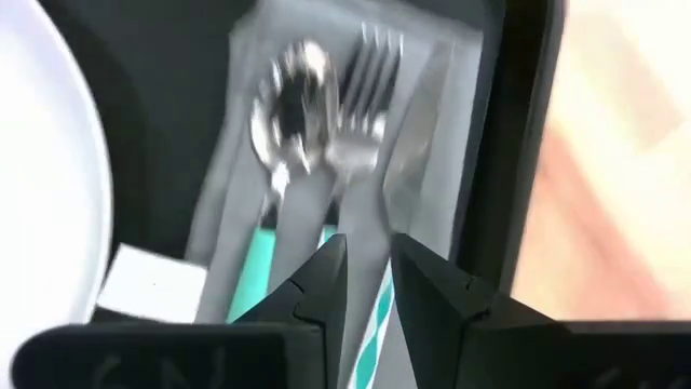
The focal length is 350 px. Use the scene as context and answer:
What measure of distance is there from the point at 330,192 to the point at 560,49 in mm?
149

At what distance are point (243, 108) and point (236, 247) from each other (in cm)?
6.5

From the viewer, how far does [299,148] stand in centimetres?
16.5

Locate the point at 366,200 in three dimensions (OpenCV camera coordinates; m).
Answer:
(0.010, 0.003, 0.170)

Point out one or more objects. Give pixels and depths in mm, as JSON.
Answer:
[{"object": "grey napkin", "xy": [233, 195], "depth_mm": 161}, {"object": "fork", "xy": [365, 88], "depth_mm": 173}, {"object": "small white card", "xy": [151, 283], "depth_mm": 154}, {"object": "knife", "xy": [420, 119], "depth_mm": 174}, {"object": "spoon", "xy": [288, 97], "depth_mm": 165}]

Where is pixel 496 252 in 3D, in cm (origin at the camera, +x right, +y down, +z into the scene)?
(7.5, 2.9, 17.3)

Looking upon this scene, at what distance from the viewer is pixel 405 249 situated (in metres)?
0.094

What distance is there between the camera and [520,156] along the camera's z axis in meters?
0.171

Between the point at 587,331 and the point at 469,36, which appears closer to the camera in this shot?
the point at 587,331

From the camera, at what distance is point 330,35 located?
170 millimetres

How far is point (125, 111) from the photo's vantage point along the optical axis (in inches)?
6.46

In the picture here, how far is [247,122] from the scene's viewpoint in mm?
164

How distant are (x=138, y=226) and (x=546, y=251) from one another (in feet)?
0.694

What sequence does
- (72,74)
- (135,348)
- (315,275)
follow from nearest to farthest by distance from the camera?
(135,348) → (315,275) → (72,74)

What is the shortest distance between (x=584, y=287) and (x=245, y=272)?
186 mm

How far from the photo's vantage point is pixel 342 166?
0.168m

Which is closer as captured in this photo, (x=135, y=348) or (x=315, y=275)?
(x=135, y=348)

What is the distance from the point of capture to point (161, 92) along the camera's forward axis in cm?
16.5
